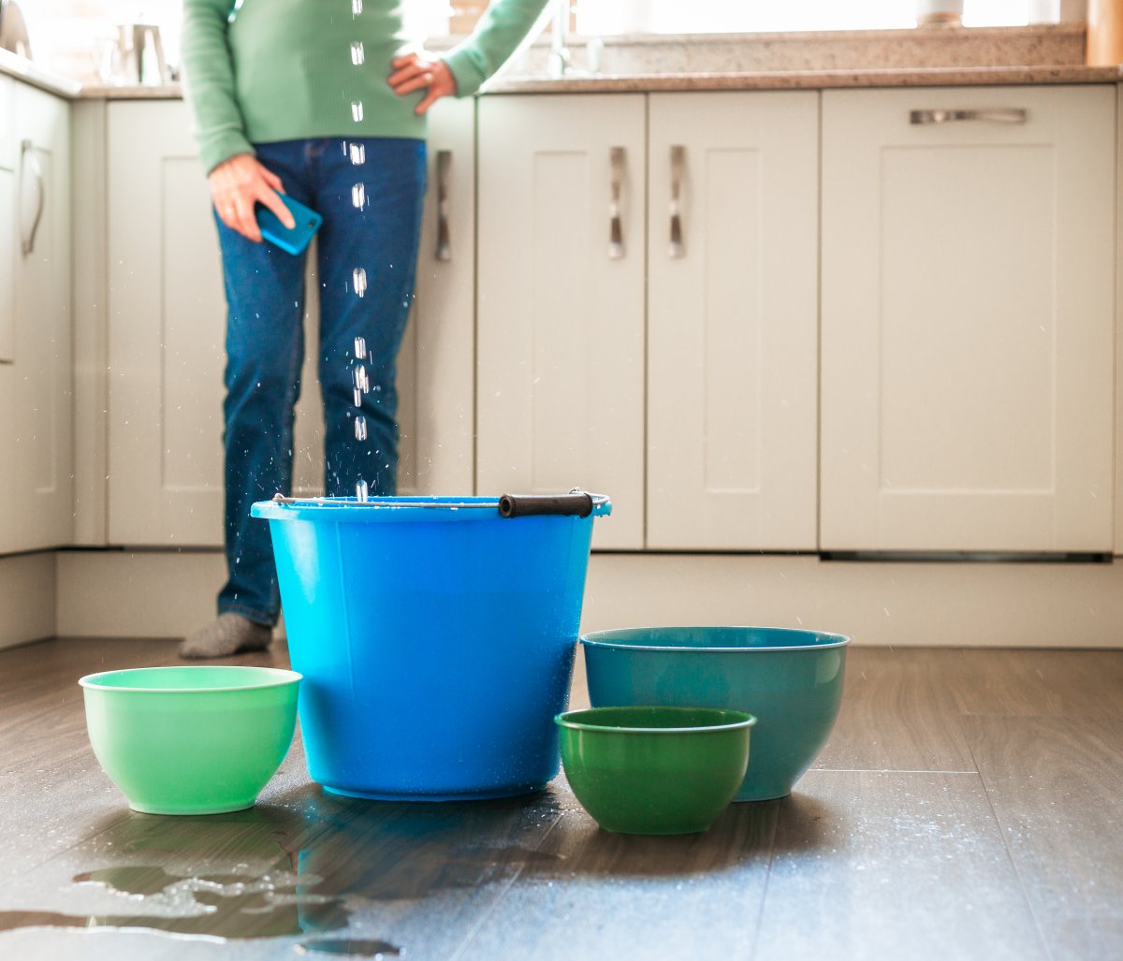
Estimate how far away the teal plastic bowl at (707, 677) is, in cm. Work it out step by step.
Opposite edges: (588, 697), (840, 705)
Real size: about 21.3 cm
Apparent size = sqrt((840 - 588)^2 + (705 - 697)^2) = 252 px
Focal length: about 1470 px
Distance from the camera = focal length * real size / apparent size = 1470 * 21.3 / 252 = 124.2 cm
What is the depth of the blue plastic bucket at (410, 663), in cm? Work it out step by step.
Opposite edges: (252, 511), (611, 511)
Real size: about 30.3 cm
Apparent size = 611 - 252 = 359 px
Distance from the camera = focal length * real size / apparent size = 1470 * 30.3 / 359 = 124.1 cm
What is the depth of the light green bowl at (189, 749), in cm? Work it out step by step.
Opposite edges: (86, 728), (295, 728)
Real size: about 16.9 cm
Apparent size = 295 - 86 = 209 px
Distance from the camera = focal length * real size / apparent size = 1470 * 16.9 / 209 = 118.9 cm
